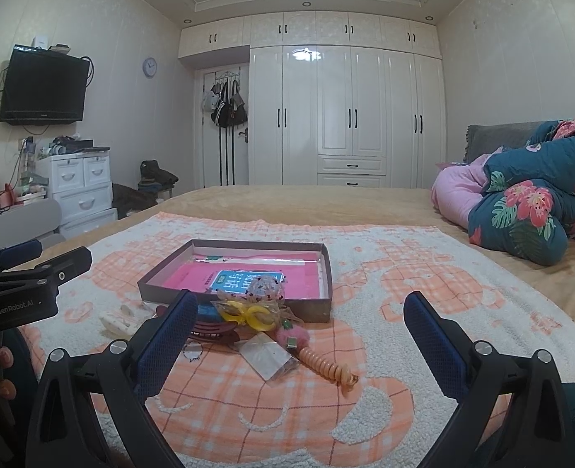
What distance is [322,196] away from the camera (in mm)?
1386

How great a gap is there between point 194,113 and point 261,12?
170.9 cm

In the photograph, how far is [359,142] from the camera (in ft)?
8.597

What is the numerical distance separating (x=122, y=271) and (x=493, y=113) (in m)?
2.622

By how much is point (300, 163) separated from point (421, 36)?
231.1 centimetres

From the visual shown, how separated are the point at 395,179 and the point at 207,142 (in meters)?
2.553

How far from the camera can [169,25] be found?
2062 mm

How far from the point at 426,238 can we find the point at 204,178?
3348mm

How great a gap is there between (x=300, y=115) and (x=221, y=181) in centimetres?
147.2

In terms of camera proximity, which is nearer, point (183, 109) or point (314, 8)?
point (314, 8)

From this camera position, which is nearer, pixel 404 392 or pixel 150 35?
pixel 404 392

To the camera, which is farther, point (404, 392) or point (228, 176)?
point (228, 176)

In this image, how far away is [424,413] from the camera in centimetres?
16.4

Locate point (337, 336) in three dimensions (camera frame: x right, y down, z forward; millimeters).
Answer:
(61, 129, 298)

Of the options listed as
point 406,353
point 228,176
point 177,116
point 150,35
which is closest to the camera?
point 406,353

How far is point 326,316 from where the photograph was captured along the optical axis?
0.330 m

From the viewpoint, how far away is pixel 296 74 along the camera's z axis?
2470 mm

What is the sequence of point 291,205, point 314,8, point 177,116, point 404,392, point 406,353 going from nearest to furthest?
point 404,392, point 406,353, point 291,205, point 314,8, point 177,116

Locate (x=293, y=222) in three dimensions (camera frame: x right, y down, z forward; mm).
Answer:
(21, -39, 839)

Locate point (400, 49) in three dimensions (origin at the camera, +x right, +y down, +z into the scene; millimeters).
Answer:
(1313, -2177, 2201)

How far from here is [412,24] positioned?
6.741ft

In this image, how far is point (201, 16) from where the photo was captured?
214.9 cm

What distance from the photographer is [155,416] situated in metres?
0.167
